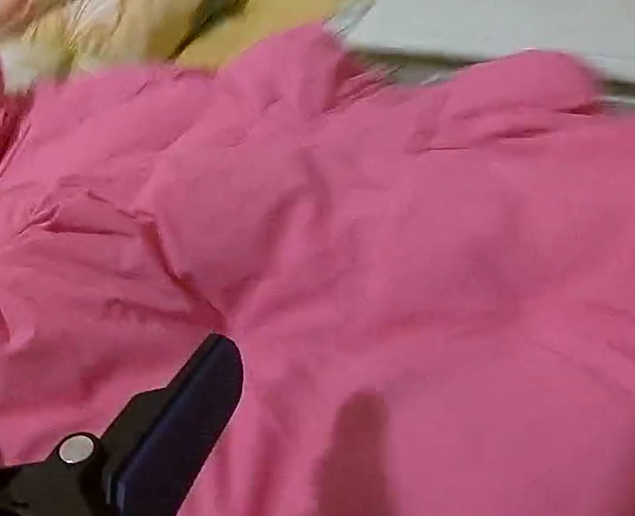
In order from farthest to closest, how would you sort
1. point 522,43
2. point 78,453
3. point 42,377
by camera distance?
point 522,43
point 42,377
point 78,453

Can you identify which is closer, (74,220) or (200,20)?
(74,220)

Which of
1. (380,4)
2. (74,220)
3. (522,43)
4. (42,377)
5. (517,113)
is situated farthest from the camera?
(380,4)

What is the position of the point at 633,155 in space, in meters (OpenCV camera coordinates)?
(0.130, -0.041, 0.184)

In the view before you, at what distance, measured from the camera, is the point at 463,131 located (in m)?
0.23

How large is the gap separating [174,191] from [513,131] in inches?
5.95

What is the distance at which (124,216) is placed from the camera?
0.619ft

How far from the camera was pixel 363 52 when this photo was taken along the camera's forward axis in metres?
0.60

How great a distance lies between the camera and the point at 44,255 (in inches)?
6.94

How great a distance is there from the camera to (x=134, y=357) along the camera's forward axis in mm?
166

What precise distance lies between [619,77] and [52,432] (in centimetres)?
58.1

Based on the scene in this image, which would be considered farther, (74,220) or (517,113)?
(517,113)

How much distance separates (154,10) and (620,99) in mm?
628

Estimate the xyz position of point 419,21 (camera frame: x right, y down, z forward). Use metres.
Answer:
(0.118, -0.294, 0.593)

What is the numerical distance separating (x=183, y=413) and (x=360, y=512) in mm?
60

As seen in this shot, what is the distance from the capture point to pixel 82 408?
155mm

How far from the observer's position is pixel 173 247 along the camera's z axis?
181 mm

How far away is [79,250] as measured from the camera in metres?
0.18

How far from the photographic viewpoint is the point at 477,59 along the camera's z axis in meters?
0.54

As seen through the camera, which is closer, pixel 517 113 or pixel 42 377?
pixel 42 377

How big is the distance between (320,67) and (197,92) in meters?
0.08

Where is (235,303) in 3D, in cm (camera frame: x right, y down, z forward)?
(-2.9, 1.6, 17.9)

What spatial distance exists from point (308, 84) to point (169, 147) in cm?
8.5
